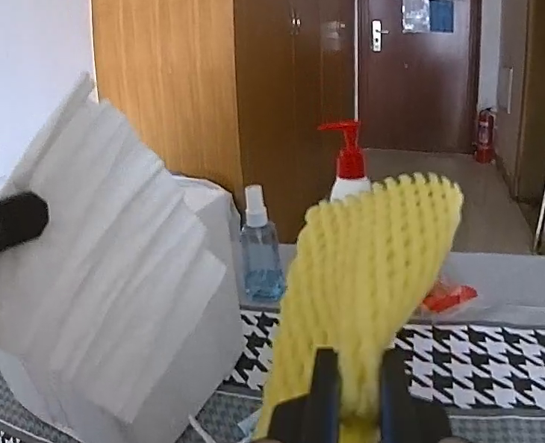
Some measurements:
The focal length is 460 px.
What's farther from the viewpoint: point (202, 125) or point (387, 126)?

Point (387, 126)

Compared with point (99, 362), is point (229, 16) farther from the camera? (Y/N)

Y

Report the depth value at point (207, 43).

1.45 meters

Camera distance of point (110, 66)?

1.59 meters

